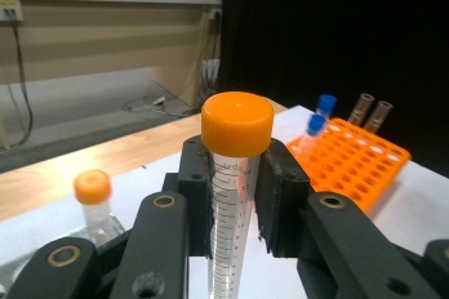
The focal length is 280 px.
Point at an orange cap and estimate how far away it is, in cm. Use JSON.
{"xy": [238, 112], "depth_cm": 8.4}
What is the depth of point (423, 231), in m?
0.35
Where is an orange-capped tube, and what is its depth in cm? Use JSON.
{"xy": [90, 182], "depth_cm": 16.4}
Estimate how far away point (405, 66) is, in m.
0.91
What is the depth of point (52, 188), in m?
0.35
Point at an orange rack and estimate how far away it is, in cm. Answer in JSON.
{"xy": [354, 164], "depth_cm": 37.0}
